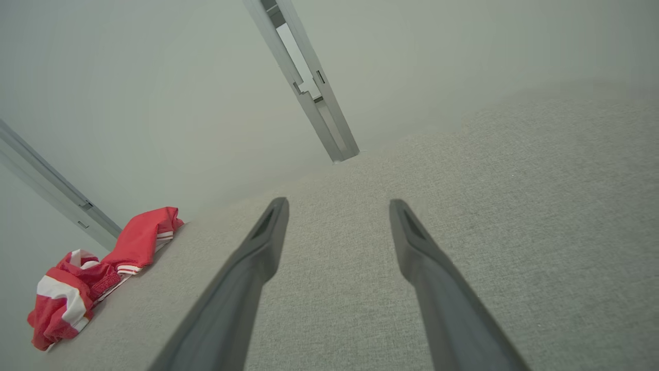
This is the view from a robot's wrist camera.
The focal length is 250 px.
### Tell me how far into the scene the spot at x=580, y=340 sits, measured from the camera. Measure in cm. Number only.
14.1

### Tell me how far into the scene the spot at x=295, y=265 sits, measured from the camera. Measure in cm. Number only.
29.5

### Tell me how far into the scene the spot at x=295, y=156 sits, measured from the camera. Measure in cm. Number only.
81.6

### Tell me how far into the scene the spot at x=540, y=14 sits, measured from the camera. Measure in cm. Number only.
56.7

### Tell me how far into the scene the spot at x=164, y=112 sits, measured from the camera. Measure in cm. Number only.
76.8

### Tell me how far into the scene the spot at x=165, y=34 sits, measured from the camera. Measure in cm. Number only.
65.0

